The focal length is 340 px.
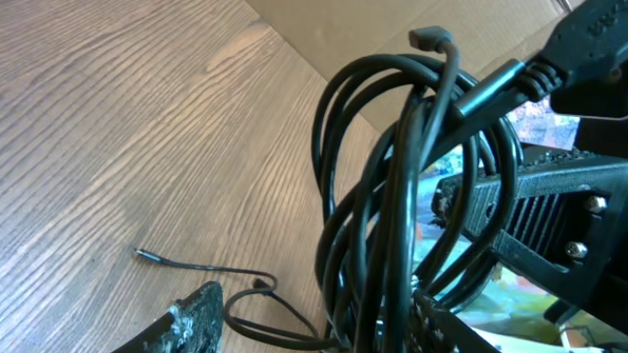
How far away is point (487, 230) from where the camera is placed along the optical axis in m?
0.137

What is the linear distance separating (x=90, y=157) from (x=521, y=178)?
0.427 meters

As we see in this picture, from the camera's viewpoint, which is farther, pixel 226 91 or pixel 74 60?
pixel 226 91

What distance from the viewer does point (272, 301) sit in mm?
468

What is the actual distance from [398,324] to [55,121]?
44.2 cm

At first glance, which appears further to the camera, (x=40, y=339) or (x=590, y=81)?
(x=40, y=339)

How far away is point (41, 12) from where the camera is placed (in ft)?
1.413

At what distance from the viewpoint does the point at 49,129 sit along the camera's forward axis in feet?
1.242

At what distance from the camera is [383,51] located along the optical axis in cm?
72.7

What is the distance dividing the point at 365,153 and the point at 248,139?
0.318 meters

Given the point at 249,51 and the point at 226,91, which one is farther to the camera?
the point at 249,51

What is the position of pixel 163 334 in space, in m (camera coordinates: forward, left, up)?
(0.063, 0.028, -0.029)

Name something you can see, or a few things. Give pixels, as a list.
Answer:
- cables (403, 200)

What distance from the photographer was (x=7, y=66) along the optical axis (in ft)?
1.242

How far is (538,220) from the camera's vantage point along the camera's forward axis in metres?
0.143

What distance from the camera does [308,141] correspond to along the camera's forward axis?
0.671 metres

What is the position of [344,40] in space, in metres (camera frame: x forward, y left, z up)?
(0.734, -0.066, 0.291)

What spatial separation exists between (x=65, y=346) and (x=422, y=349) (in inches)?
14.14
